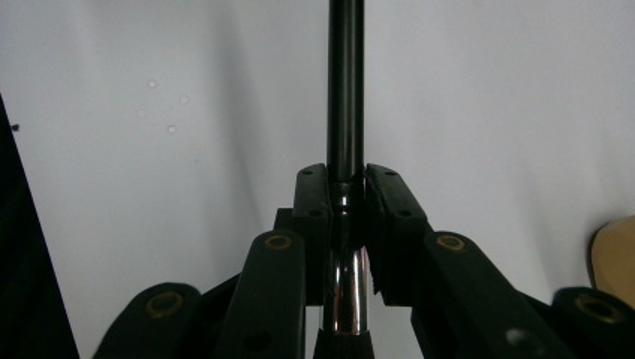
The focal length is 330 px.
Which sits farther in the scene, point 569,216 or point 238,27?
point 569,216

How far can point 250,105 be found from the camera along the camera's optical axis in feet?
0.514

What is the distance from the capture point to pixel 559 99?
0.717 ft

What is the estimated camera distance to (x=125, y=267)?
13.6 cm

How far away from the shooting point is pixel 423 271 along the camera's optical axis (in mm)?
70

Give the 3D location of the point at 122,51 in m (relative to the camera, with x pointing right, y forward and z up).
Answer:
(-0.086, 0.143, 0.057)

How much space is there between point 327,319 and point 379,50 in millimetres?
148

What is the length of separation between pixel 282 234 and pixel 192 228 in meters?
0.089

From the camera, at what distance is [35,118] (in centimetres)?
13.2

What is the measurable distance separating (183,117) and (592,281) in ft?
0.865

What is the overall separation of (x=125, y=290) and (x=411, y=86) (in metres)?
0.174

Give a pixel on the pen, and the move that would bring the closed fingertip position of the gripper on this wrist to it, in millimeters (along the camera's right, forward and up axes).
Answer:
[345,83], offset (-1, -26, 32)

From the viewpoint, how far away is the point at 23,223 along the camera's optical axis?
12.9 centimetres

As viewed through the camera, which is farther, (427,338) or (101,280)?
(101,280)

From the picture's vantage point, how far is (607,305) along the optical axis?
57 millimetres

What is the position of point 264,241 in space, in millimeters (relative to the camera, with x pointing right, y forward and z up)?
(-11, 69, -13)

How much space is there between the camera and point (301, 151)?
0.532 feet

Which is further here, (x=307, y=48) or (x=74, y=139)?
(x=307, y=48)
